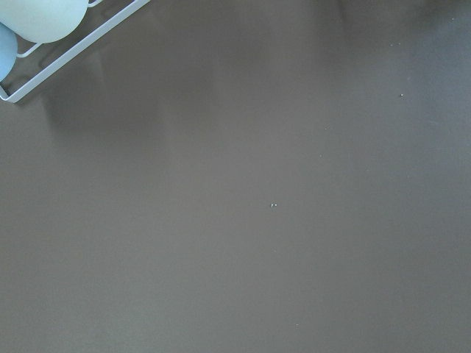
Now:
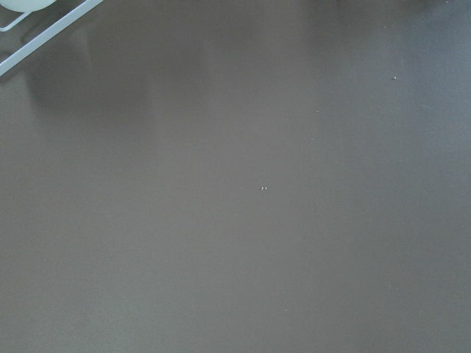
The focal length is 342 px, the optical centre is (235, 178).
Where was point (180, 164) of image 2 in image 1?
[192, 181]
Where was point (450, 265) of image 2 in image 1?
[459, 280]
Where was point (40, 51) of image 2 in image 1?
[57, 75]
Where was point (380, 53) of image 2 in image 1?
[386, 71]
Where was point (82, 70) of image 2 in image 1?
[97, 92]
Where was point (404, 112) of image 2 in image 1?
[411, 128]
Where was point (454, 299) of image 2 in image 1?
[464, 314]
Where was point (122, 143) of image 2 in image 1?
[135, 162]
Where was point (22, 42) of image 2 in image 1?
[40, 66]
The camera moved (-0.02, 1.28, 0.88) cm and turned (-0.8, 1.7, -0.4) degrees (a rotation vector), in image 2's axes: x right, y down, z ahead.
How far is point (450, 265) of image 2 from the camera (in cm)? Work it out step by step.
Same point in image 1: (459, 280)
Lens distortion: small
Without the rotation = (459, 280) rotated by (0.8, -1.7, 0.4) degrees = (443, 274)
Shift in y = 274 − 265 = 9 px, too small to triangulate
Estimated depth ≈ 36.0 cm
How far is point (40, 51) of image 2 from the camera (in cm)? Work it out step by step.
Same point in image 1: (57, 75)
Lens distortion: small
Without the rotation = (57, 75) rotated by (0.8, -1.7, 0.4) degrees = (44, 67)
Shift in y = 67 − 51 = 16 px
Pixels from centre = 67 − 178 = -111 px
Depth = (focal length × move down − pixels from centre × move ahead) ÷ shift = (342 × 1.28 − (-111) × 0.88) ÷ 16 = (437.76 − (-97.68)) ÷ 16 = 535.44 ÷ 16 = 33.5 cm
